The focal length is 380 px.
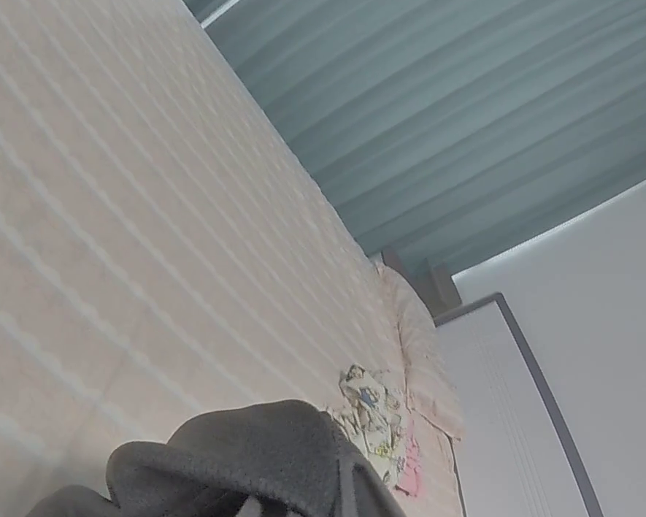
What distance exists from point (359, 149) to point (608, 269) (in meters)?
1.30

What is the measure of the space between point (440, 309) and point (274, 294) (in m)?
1.33

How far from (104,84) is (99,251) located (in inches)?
13.36

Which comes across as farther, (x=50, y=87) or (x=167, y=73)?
(x=167, y=73)

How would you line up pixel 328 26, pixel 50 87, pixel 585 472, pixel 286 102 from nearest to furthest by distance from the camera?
1. pixel 50 87
2. pixel 585 472
3. pixel 328 26
4. pixel 286 102

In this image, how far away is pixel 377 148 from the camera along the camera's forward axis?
1719 mm

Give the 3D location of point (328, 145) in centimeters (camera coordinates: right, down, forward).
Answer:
(2.3, -52.2, 171.7)

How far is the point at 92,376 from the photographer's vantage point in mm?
344

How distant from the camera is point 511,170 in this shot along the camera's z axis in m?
1.75

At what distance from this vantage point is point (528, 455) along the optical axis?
1.14 metres

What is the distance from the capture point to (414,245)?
79.43 inches

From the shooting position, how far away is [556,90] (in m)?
1.51

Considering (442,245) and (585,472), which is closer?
(585,472)

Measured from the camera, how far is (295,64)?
1.52m

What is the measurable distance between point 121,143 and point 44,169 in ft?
0.57

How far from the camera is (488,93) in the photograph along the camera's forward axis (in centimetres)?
154.7

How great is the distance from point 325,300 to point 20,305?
29.73 inches

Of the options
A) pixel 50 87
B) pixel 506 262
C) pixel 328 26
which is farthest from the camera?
pixel 506 262

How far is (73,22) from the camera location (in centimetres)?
54.4

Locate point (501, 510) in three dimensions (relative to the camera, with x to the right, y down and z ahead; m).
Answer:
(0.598, 0.837, 1.047)

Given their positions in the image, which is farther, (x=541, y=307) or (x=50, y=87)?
(x=541, y=307)

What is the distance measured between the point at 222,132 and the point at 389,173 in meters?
1.04

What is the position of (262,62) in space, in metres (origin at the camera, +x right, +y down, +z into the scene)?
(-0.260, -0.844, 1.513)
